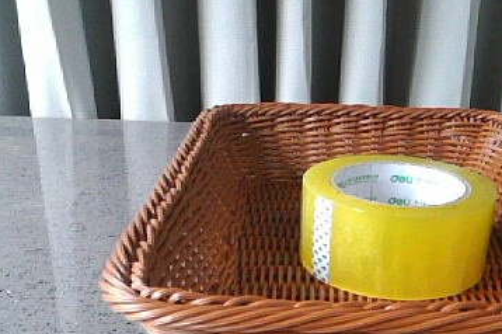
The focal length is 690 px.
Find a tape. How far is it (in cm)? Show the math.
Location: (397, 226)
Edge pixels: (301, 220), (489, 234)
Apparent span = √((489 − 301)² + (234 − 220)²) = 189 px
True span ≈ 10.4 cm
Depth = focal length × true span ÷ apparent span = 690 × 10.4 ÷ 189 = 38.0 cm
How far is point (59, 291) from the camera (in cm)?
39.0
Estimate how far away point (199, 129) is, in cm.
45.8
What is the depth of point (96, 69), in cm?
72.8
